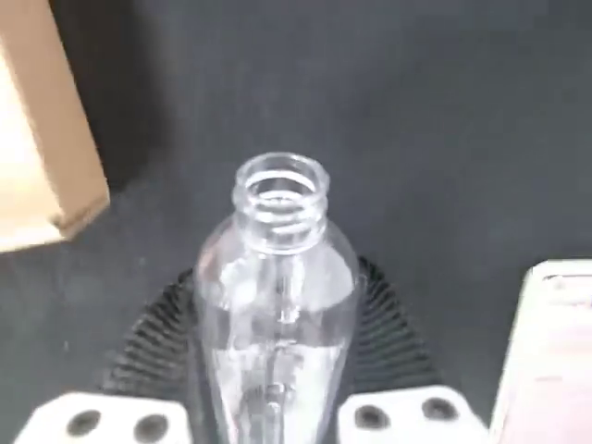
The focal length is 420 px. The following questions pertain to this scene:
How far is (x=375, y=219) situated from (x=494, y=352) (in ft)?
0.346

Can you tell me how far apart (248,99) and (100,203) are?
0.258ft

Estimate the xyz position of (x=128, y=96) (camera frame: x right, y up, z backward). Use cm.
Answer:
(-6.9, 5.1, -18.0)

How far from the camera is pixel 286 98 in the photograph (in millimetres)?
184

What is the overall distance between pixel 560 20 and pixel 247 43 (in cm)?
13.5

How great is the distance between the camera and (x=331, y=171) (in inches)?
7.69

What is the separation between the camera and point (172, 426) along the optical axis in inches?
2.90

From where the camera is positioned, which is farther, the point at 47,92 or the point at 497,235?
the point at 497,235

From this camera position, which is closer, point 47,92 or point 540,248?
point 47,92

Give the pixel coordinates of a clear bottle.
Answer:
(278, 232)

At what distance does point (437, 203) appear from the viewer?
0.667ft

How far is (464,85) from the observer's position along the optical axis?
18.7 cm

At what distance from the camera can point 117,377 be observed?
8.3 cm

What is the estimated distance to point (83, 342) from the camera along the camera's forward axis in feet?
0.704

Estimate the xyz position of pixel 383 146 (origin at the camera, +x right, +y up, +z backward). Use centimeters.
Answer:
(4.3, 3.2, -19.3)

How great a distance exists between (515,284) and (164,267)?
179 mm

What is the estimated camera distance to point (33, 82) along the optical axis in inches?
5.70
